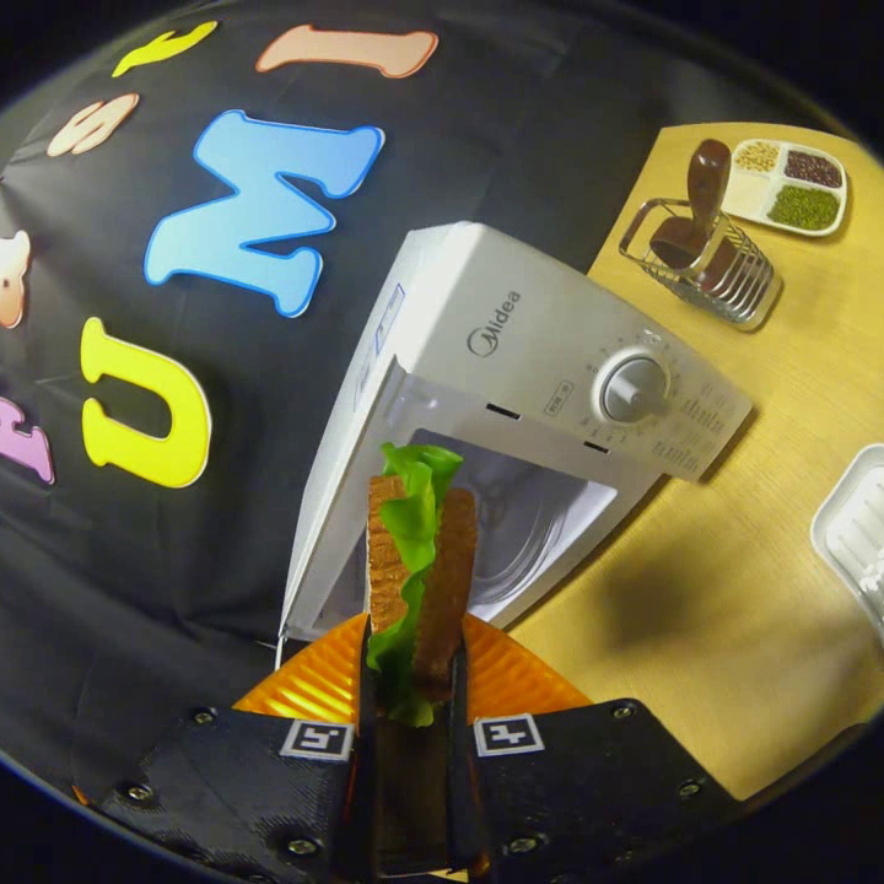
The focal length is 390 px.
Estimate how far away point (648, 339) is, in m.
0.17
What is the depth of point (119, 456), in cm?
59.1
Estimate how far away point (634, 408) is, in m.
0.18
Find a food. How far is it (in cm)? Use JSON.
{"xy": [420, 511], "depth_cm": 12.7}
